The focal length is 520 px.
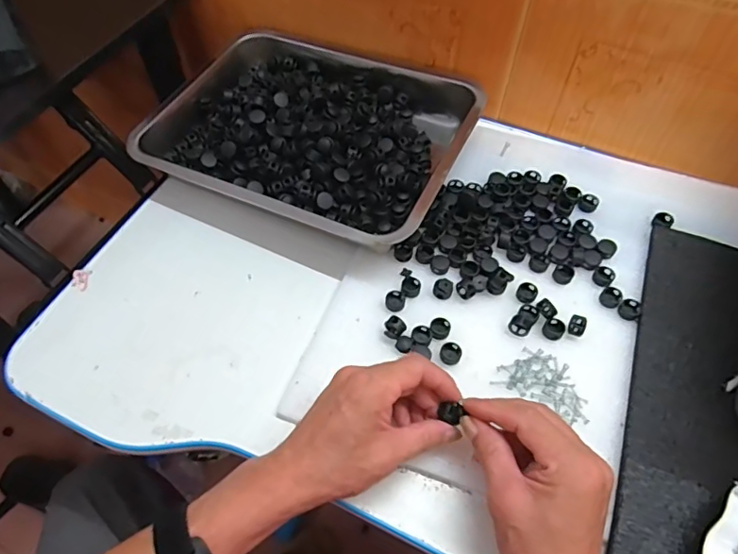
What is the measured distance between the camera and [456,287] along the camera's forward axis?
0.46m

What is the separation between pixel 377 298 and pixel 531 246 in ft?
0.50

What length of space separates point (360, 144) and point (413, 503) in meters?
0.34

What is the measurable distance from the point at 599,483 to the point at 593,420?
0.339ft

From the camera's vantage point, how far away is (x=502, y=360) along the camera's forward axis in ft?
1.41

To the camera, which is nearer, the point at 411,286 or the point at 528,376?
the point at 528,376

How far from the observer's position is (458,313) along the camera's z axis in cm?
45.1

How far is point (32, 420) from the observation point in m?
1.10

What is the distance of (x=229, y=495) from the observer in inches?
12.89

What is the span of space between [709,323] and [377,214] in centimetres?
29.6

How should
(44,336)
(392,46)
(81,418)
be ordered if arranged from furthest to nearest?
(392,46), (44,336), (81,418)

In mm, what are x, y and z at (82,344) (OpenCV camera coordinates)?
(-250, 59, 449)

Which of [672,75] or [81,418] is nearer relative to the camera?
[81,418]

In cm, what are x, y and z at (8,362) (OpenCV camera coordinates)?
(-30.9, 7.4, 43.8)

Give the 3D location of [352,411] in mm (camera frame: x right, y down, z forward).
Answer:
(-11, 87, 338)

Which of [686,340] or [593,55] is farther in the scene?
[593,55]

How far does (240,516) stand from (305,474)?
4.7cm

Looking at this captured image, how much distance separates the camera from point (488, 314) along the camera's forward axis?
1.481 ft

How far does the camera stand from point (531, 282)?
46.9cm

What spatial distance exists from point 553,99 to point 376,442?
1.352 feet

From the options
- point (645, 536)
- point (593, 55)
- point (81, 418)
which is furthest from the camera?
point (593, 55)

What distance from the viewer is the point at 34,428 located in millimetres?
1085

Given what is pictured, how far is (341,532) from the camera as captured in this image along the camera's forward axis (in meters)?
0.94
